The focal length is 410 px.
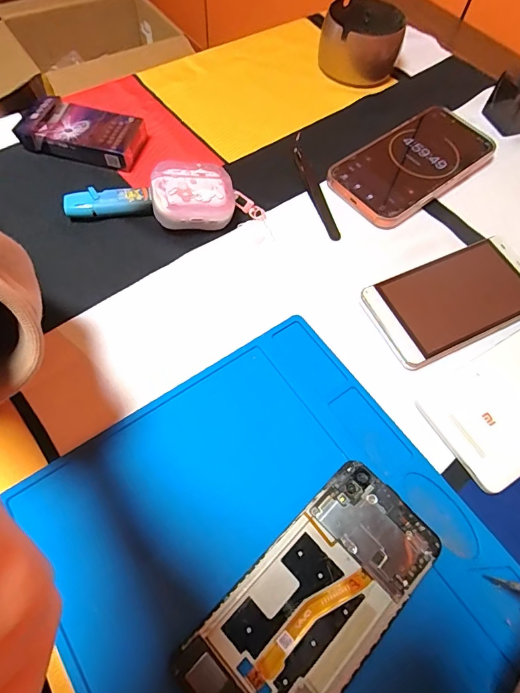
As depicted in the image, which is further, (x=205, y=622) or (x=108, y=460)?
(x=108, y=460)

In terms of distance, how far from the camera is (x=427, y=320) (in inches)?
12.08

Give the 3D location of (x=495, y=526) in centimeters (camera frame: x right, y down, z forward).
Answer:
(14.5, 11.1, 25.4)

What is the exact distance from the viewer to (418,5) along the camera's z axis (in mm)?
552

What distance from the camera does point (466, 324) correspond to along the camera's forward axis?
30.5 centimetres

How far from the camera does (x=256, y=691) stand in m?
0.206

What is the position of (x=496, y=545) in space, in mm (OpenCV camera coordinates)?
(141, 119, 246)

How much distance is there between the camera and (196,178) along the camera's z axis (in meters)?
0.331

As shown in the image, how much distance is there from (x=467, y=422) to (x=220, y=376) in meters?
0.169

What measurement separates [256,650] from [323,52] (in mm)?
540

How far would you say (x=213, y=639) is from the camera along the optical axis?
0.213 meters

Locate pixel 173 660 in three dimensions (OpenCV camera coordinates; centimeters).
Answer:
(-4.4, 15.9, 20.9)

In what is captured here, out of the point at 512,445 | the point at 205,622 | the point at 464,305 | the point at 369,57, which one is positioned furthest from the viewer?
the point at 369,57

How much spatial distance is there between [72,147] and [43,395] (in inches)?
8.87

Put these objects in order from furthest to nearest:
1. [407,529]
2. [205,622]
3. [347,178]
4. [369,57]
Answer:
[369,57] → [347,178] → [407,529] → [205,622]

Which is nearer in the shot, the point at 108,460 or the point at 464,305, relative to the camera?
the point at 108,460

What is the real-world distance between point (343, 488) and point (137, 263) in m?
0.223

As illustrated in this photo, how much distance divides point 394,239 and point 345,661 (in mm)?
297

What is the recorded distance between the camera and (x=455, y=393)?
285 mm

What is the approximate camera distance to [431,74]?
479mm

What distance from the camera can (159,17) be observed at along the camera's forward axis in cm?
91.3

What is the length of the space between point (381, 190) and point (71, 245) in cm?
26.8
